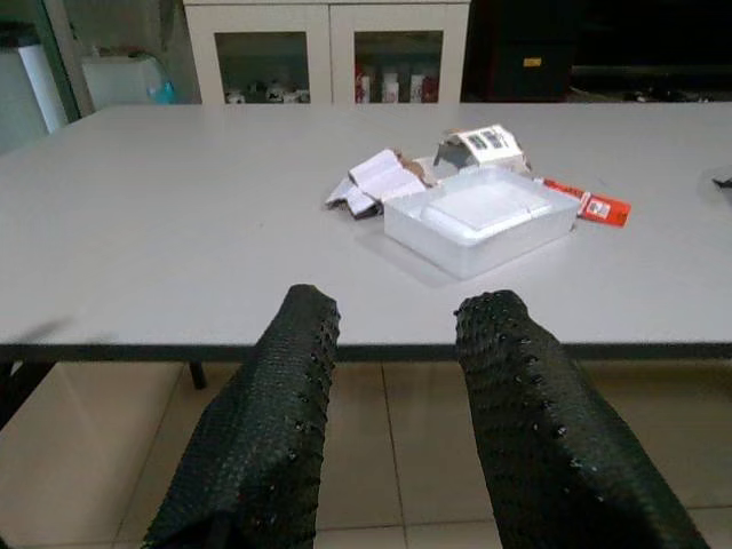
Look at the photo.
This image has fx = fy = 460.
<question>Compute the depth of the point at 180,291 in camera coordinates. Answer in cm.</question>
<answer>33.3cm, roughly.</answer>
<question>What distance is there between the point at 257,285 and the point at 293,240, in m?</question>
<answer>roughly 0.072m</answer>
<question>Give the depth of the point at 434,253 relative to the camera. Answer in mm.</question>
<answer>The point at 434,253 sits about 364mm away.</answer>
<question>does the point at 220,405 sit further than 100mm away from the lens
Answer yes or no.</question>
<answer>No.</answer>
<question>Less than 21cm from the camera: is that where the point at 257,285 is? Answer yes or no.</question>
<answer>No.</answer>
